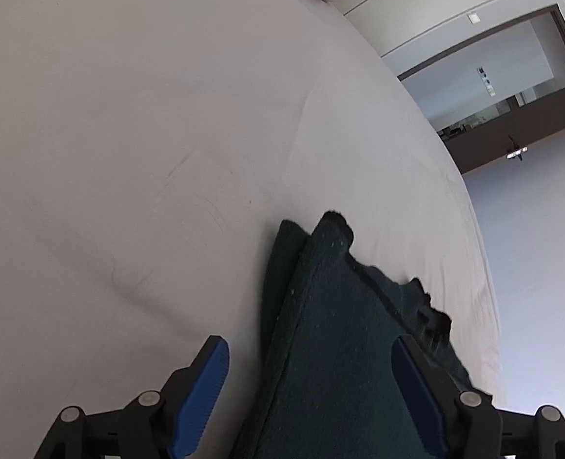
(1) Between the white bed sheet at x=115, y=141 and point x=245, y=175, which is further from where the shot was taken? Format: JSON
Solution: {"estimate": "point x=245, y=175"}
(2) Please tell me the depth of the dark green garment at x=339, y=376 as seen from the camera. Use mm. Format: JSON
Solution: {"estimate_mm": 180}
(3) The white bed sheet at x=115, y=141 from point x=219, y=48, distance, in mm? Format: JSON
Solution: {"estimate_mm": 182}
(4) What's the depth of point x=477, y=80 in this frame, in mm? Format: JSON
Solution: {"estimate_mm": 2853}
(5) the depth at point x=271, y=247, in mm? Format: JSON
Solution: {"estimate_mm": 208}
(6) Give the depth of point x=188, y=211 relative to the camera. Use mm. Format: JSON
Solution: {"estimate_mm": 171}
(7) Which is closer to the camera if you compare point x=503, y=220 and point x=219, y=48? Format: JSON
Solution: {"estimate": "point x=219, y=48"}
